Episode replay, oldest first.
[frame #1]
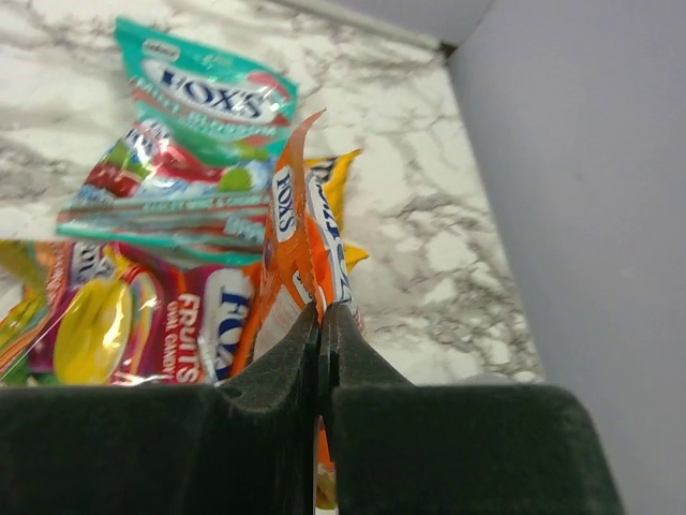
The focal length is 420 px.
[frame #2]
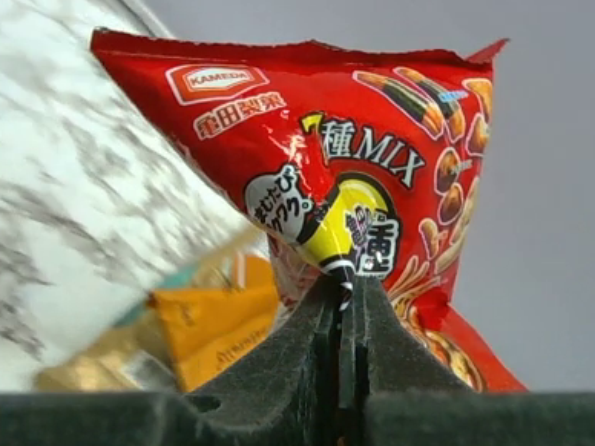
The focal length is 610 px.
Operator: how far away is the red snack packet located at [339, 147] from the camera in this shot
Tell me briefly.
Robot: I'd say 13.9 cm.
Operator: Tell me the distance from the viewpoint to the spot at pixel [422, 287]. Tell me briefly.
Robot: Somewhere near 15.9 cm.
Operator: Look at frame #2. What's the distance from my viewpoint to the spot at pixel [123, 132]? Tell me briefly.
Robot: Maybe 56.9 cm.
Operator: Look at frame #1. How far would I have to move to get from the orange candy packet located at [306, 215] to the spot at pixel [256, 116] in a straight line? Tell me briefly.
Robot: Close to 18.8 cm.
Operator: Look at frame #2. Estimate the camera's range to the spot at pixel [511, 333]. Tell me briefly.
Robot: Somewhere near 67.1 cm.
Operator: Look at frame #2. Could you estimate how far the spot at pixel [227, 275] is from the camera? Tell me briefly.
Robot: Its depth is about 49.5 cm.
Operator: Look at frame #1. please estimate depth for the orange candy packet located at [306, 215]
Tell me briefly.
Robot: About 16.0 cm.
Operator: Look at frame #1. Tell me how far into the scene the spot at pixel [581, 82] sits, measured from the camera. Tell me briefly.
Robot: About 39.6 cm from the camera.
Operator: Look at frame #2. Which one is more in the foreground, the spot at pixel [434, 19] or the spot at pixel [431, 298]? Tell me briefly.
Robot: Looks like the spot at pixel [431, 298].
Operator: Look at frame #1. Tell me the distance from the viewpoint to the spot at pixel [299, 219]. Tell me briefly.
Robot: The camera is 16.3 cm from the spot at pixel [299, 219].
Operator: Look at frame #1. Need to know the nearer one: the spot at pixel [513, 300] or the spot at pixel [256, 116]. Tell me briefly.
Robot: I'd say the spot at pixel [256, 116].
